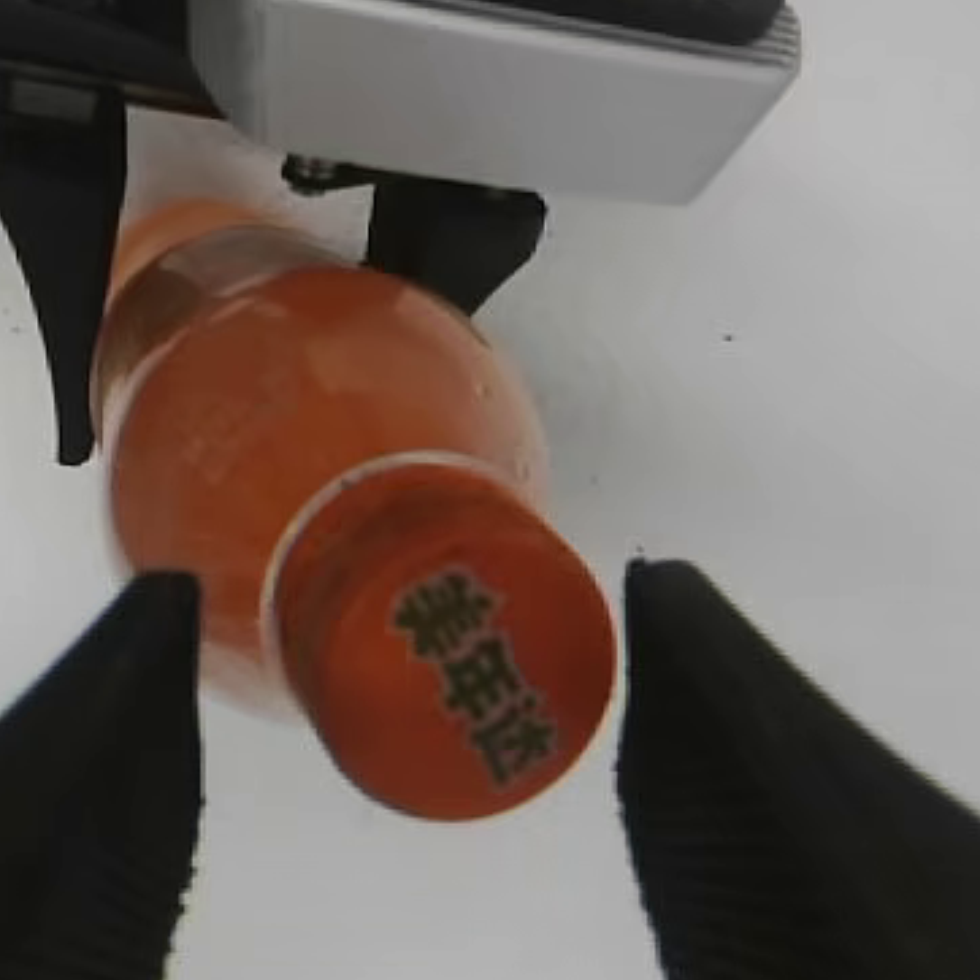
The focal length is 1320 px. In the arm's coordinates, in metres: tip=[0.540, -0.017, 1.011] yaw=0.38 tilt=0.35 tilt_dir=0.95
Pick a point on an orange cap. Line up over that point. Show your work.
Orange cap: at (442, 624)
Spot straight below the gripper: (421, 675)
Gap right in the picture ≈ -0.001 m
Gap up in the picture ≈ 0.008 m
Picture right, in the arm's axes = (cos(yaw), sin(yaw)) = (cos(0.38), sin(0.38)) = (0.929, 0.371)
Picture up, in the arm's axes = (-sin(yaw), cos(yaw)) = (-0.371, 0.929)
Move = gap right × picture right + gap up × picture up = -0.001 × (0.929, 0.371) + 0.008 × (-0.371, 0.929) = (-0.004, 0.007) m
Target = tip + move = (0.540, -0.017) + (-0.004, 0.007) = (0.536, -0.010) m
Length of the move = √((-0.004)² + 0.007²) = 0.008 m
Already lined up (within 0.02 m)? 0.008 < 0.02, so yes
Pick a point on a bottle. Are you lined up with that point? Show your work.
Bottle: at (323, 448)
Spot straight below the gripper: (421, 675)
Gap right in the picture ≈ -0.004 m
Gap up in the picture ≈ 0.017 m
Picture right, in the arm's axes = (cos(yaw), sin(yaw)) = (cos(0.38), sin(0.38)) = (0.929, 0.371)
Picture up, in the arm's axes = (-sin(yaw), cos(yaw)) = (-0.371, 0.929)
Move = gap right × picture right + gap up × picture up = -0.004 × (0.929, 0.371) + 0.017 × (-0.371, 0.929) = (-0.010, 0.014) m
Target = tip + move = (0.540, -0.017) + (-0.010, 0.014) = (0.530, -0.003) m
Length of the move = √((-0.010)² + 0.014²) = 0.017 m
Lined up (within 0.02 m)? 0.017 < 0.02, so yes
